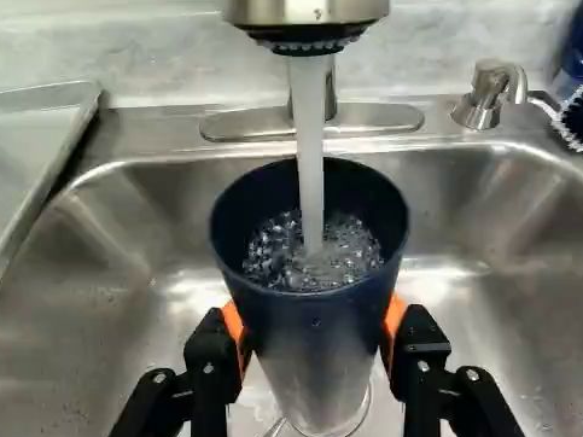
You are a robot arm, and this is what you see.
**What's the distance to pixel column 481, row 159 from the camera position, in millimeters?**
320

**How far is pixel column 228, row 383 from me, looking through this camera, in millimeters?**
124

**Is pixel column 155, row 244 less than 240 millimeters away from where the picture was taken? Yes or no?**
no

